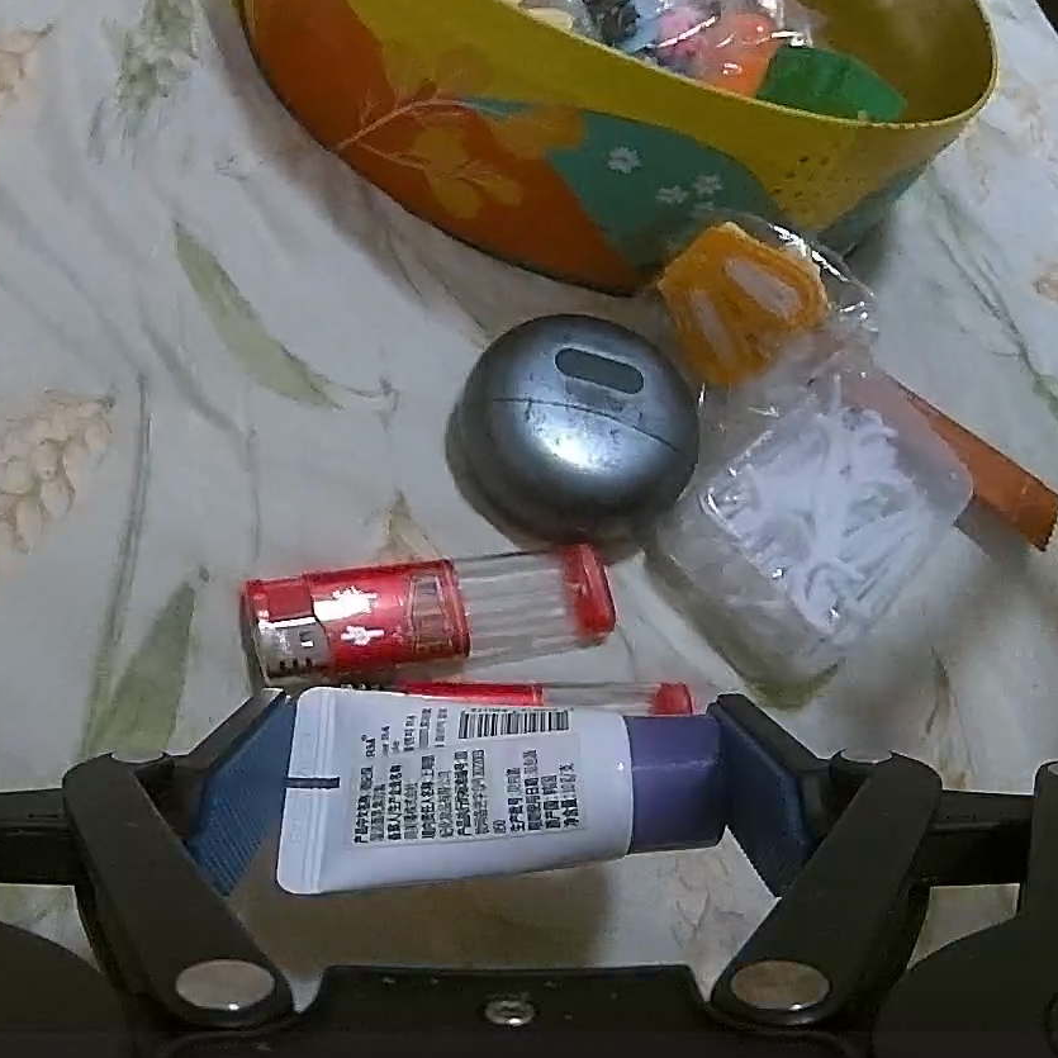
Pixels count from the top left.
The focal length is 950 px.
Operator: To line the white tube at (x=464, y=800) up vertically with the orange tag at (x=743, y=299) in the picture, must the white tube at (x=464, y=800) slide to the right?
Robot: yes
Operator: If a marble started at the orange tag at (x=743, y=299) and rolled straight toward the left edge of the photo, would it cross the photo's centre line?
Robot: yes
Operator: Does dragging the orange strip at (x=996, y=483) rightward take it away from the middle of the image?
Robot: yes
